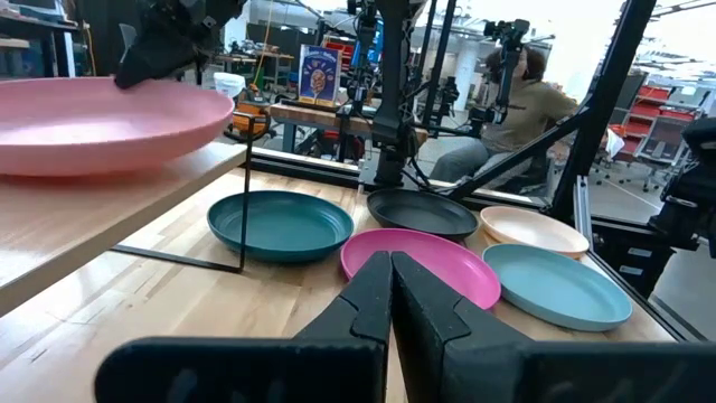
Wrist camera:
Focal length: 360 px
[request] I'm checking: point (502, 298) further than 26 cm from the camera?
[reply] yep
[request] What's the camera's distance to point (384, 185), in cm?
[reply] 76.0
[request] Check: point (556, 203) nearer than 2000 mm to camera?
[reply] yep
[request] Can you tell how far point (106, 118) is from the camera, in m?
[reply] 0.326
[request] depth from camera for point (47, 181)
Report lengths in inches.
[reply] 8.6
